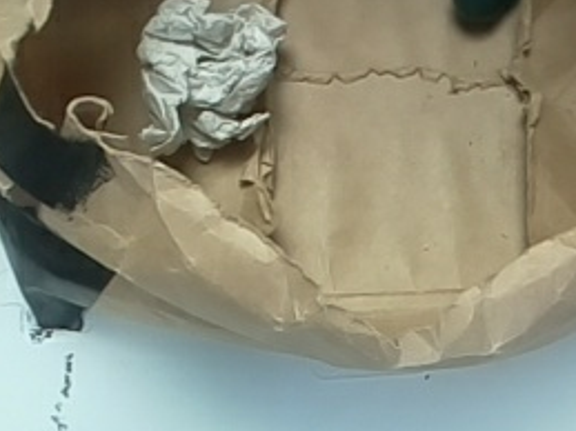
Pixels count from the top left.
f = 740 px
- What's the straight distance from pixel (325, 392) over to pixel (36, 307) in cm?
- 12.0 cm.
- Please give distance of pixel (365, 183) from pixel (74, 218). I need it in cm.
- 14.9 cm.
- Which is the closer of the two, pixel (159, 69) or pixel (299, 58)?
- Pixel (159, 69).
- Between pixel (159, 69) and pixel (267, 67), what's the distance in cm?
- 3.9 cm.
